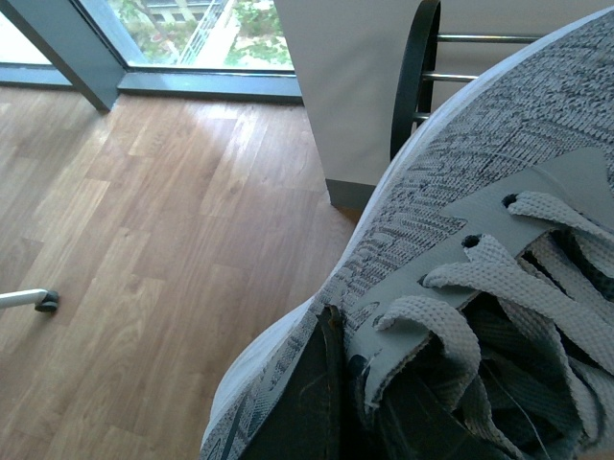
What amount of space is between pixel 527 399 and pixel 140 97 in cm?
136.0

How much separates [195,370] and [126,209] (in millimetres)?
489

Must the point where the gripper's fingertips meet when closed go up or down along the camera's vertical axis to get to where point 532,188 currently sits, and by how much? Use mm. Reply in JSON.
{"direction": "up", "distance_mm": 32}

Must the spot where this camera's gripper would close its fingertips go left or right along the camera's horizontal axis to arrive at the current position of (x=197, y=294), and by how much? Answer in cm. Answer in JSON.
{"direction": "left", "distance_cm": 25.3}

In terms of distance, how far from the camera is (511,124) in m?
0.101

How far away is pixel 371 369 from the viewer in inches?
2.76

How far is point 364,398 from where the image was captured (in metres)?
0.072

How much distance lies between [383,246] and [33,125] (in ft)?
5.111

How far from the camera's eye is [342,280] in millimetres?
102

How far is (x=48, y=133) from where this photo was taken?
1.238 metres

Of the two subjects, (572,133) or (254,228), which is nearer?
(572,133)

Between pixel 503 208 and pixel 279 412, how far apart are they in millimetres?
64

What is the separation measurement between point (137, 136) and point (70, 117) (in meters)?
0.318

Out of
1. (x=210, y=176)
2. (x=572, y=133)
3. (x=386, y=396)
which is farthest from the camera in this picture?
(x=210, y=176)

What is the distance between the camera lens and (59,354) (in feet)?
2.793

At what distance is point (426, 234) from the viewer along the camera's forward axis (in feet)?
0.300

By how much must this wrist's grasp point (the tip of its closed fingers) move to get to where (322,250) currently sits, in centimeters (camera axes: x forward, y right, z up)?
(74.0, 2.5, -1.0)

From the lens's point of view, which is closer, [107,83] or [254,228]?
[254,228]

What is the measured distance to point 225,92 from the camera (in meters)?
1.084

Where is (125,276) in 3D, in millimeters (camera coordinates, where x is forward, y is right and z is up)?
(911, -435, -97)

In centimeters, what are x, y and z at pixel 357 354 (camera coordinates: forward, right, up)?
(7.6, 1.0, -2.4)

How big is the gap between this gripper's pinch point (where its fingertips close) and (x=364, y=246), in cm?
2.0

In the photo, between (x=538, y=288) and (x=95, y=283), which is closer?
(x=538, y=288)

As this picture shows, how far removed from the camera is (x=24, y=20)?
3.037 feet

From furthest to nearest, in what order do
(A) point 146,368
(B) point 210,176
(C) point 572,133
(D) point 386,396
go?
(B) point 210,176, (A) point 146,368, (C) point 572,133, (D) point 386,396

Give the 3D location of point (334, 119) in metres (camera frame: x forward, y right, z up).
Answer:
(0.644, 0.046, 0.197)

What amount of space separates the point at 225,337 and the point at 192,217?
0.327 meters
